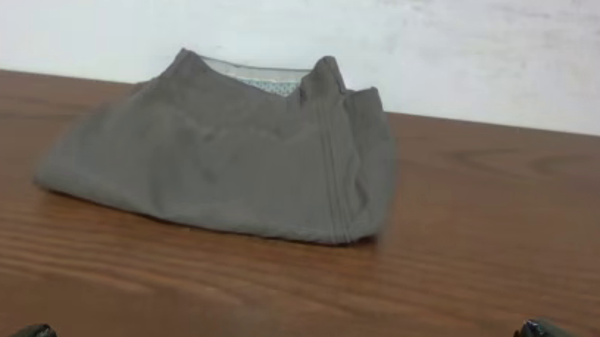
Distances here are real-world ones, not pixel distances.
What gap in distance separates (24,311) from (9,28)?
41.6cm

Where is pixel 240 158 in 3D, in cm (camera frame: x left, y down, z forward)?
(5.5, -0.9, 43.8)

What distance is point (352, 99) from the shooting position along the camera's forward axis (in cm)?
54.0

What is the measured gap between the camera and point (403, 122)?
587mm

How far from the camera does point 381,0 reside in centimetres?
53.7

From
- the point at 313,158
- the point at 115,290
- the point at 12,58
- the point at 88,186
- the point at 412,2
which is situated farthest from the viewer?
the point at 12,58

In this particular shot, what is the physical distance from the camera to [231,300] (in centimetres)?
31.4

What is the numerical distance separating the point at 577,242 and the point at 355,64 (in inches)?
11.87

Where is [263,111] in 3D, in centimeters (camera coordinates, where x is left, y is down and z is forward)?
(4.0, -6.2, 52.2)

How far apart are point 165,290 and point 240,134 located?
205mm

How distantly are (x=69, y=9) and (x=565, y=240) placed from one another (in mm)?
571

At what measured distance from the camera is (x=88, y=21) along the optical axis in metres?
0.556

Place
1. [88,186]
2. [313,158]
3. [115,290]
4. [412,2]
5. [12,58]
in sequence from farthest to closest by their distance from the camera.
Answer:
[12,58] → [412,2] → [313,158] → [88,186] → [115,290]

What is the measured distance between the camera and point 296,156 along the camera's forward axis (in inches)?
17.17

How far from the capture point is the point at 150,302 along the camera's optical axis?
0.305 m

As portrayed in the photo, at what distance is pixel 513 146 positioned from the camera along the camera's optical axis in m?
0.563

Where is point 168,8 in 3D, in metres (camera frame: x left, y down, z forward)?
(0.152, -0.184, 0.546)

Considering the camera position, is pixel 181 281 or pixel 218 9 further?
pixel 218 9

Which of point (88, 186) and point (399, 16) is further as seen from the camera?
point (399, 16)

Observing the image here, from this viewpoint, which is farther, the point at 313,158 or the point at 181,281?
the point at 313,158

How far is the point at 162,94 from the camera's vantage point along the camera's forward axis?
48.3cm

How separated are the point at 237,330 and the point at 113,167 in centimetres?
18.3

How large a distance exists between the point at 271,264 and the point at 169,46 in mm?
336
